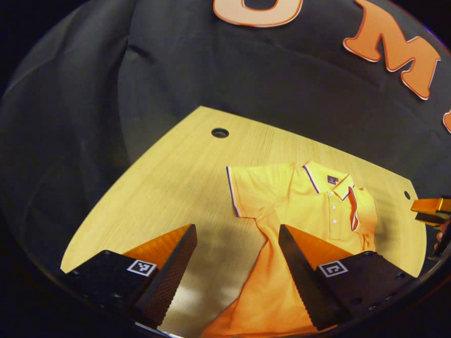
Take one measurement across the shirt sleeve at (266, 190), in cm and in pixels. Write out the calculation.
Physical span: about 13.0 cm
Endpoints: (230, 192), (286, 190)
Span in pixels = sqrt((286 - 230)^2 + (192 - 190)^2) = 56 px
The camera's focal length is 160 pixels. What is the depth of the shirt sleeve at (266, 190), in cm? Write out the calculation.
Distance from the camera = focal length * physical span / span in pixels = 160 * 13.0 / 56 = 37.1 cm
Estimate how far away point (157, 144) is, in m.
0.424
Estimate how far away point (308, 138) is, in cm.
56.8
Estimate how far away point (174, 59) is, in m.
0.460
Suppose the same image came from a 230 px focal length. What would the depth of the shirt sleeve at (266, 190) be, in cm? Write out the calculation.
Distance from the camera = focal length * physical span / span in pixels = 230 * 13.0 / 56 = 53.4 cm
